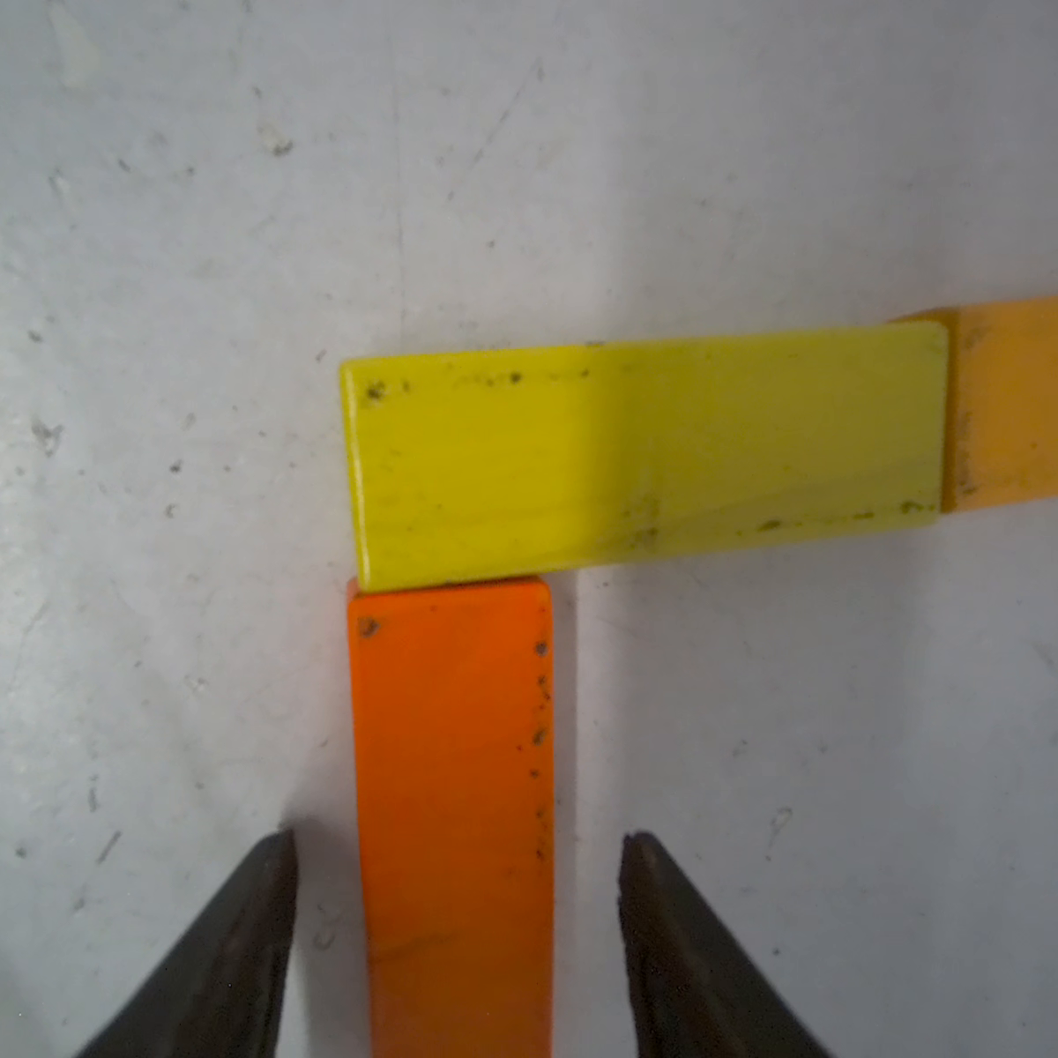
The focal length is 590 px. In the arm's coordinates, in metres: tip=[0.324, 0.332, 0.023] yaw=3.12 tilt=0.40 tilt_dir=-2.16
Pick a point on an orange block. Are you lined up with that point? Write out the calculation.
Orange block: pixel (454, 779)
Spot straight below the gripper: (461, 867)
Error right in the image ≈ -0.003 m
Error up in the image ≈ 0.019 m
Image right, in the arm's axes = (cos(yaw), sin(yaw)) = (cos(3.12), sin(3.12)) = (-1.000, 0.022)
Image up, in the arm's axes = (-sin(yaw), cos(yaw)) = (-0.022, -1.000)
Move = error right × image right + error up × image up = -0.003 × (-1.000, 0.022) + 0.019 × (-0.022, -1.000) = (0.003, -0.019) m
Target = tip + move = (0.324, 0.332) + (0.003, -0.019) = (0.327, 0.313) m
Length of the move = √(0.003² + (-0.019)²) = 0.019 m
Lined up (within 0.02 m)? 0.019 < 0.02, so yes
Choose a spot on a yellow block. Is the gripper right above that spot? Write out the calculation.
Yellow block: pixel (642, 459)
Spot straight below the gripper: (461, 867)
Error right in the image ≈ 0.022 m
Error up in the image ≈ 0.060 m
Image right, in the arm's axes = (cos(yaw), sin(yaw)) = (cos(3.12), sin(3.12)) = (-1.000, 0.022)
Image up, in the arm's axes = (-sin(yaw), cos(yaw)) = (-0.022, -1.000)
Move = error right × image right + error up × image up = 0.022 × (-1.000, 0.022) + 0.060 × (-0.022, -1.000) = (-0.023, -0.060) m
Target = tip + move = (0.324, 0.332) + (-0.023, -0.060) = (0.301, 0.272) m
Length of the move = √((-0.023)² + (-0.060)²) = 0.064 m
Lined up (within 0.02 m)? 0.064 ≥ 0.02, so no
